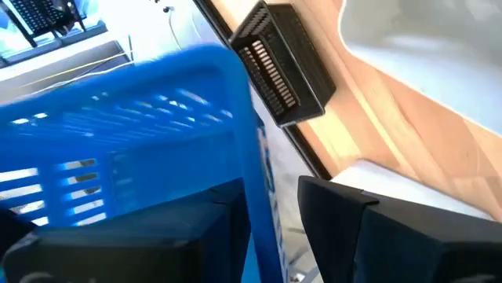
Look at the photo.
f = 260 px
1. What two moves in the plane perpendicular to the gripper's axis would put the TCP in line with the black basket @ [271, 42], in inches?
Right: 0.6 in, then up: 2.7 in.
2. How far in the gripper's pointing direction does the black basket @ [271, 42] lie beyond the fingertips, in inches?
Roughly 12.9 in.
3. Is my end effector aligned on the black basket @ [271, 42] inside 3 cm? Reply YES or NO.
NO
